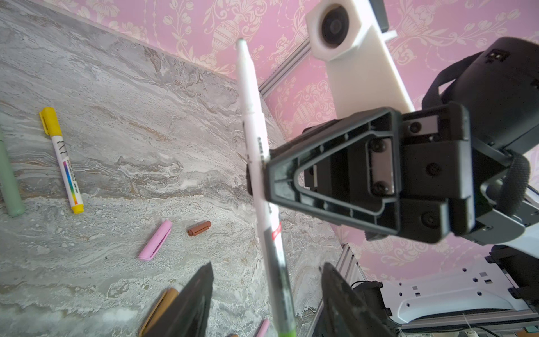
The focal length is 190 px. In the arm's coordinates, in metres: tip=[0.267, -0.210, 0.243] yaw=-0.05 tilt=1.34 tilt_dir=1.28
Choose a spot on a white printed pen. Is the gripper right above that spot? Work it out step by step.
White printed pen: pixel (268, 227)
Going straight down, the gripper lands at: (265, 274)
Error right in the picture ≈ -0.017 m
Error up in the picture ≈ 0.009 m
Picture right, in the arm's axes = (cos(yaw), sin(yaw)) = (cos(-0.05), sin(-0.05)) = (0.999, -0.050)
Picture up, in the arm's axes = (-sin(yaw), cos(yaw)) = (0.050, 0.999)
Move = error right · picture right + error up · picture up = -0.017 · (0.999, -0.050) + 0.009 · (0.050, 0.999) = (-0.017, 0.010) m
New position = tip + move = (0.267, -0.210) + (-0.017, 0.010) = (0.250, -0.200) m
Distance to move = √((-0.017)² + 0.010²) = 0.01972 m
Lined up (within 0.02 m)? 0.01972 < 0.02, so yes
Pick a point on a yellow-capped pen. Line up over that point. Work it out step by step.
Yellow-capped pen: pixel (49, 120)
Going straight down, the gripper lands at: (265, 274)
Error right in the picture ≈ -0.173 m
Error up in the picture ≈ 0.186 m
Picture right, in the arm's axes = (cos(yaw), sin(yaw)) = (cos(-0.05), sin(-0.05)) = (0.999, -0.050)
Picture up, in the arm's axes = (-sin(yaw), cos(yaw)) = (0.050, 0.999)
Move = error right · picture right + error up · picture up = -0.173 · (0.999, -0.050) + 0.186 · (0.050, 0.999) = (-0.164, 0.194) m
New position = tip + move = (0.267, -0.210) + (-0.164, 0.194) = (0.103, -0.016) m
Distance to move = √((-0.164)² + 0.194²) = 0.254 m
Lined up already (within 0.02 m)? 0.254 ≥ 0.02, so no
